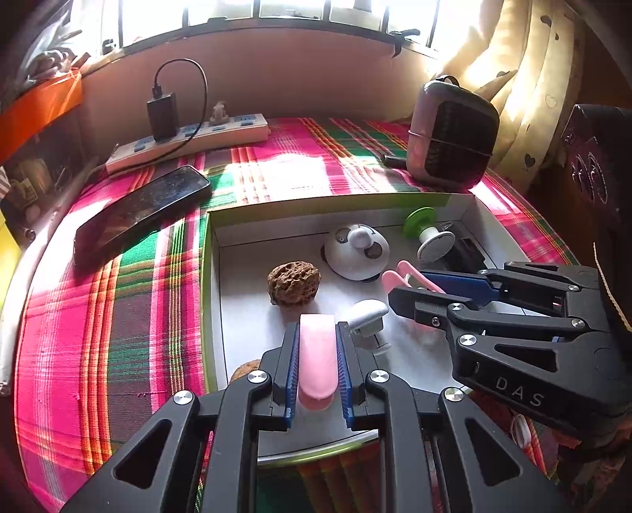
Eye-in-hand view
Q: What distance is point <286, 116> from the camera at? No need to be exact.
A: approx. 426 millimetres
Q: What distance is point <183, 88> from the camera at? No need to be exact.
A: approx. 314 millimetres
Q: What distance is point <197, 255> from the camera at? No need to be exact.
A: approx. 167 millimetres
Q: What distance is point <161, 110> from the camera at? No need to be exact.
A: approx. 232 millimetres
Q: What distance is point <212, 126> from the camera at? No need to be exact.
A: approx. 289 millimetres
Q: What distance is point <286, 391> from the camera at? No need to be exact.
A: approx. 73 millimetres
